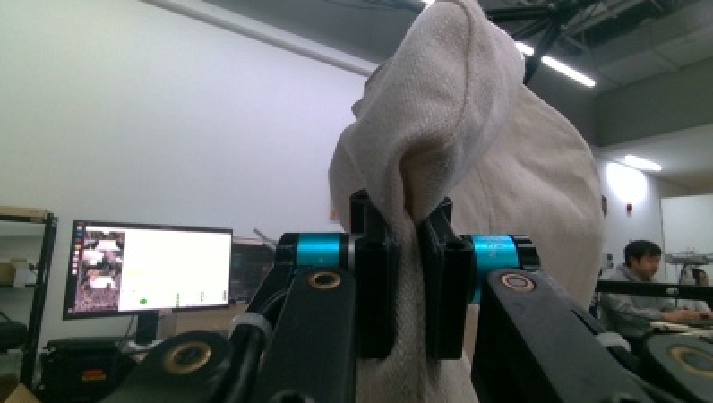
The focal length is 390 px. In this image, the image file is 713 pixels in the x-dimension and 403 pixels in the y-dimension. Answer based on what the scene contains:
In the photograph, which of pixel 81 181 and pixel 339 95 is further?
pixel 339 95

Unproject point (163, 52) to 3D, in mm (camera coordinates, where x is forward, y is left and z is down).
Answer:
(3014, 1490, -1151)

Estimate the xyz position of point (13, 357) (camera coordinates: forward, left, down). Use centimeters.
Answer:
(225.5, 198.8, 90.4)

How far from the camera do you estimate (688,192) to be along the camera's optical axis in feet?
19.387

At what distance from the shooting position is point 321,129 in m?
3.628

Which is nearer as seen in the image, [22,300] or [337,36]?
[22,300]

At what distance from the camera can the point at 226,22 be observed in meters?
3.234

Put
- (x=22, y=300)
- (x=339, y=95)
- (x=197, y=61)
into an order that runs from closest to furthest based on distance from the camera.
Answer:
(x=22, y=300) → (x=197, y=61) → (x=339, y=95)

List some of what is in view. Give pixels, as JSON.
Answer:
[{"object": "cloth", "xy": [455, 133]}]

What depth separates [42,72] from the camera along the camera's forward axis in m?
2.636

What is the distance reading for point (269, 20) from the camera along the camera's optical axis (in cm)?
344.9

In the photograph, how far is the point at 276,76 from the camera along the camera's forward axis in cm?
345.8

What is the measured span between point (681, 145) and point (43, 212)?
6895 millimetres

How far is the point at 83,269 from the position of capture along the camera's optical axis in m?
1.473

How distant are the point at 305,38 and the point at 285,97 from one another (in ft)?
1.980

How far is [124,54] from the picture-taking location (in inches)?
113.48

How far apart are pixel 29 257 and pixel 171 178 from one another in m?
1.002

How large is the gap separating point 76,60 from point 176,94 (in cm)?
66.0
